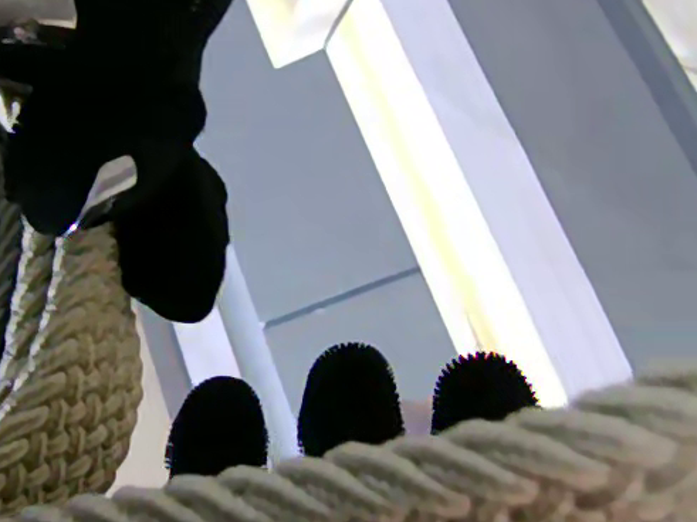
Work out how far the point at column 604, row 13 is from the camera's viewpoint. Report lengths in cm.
43.5 centimetres
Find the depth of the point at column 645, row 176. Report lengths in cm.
41.5 centimetres
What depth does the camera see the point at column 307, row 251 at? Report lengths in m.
0.415 metres
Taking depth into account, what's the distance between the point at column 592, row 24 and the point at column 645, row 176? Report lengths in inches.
3.4 inches
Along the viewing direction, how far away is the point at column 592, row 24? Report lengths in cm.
43.4 centimetres
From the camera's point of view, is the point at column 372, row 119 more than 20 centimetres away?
yes
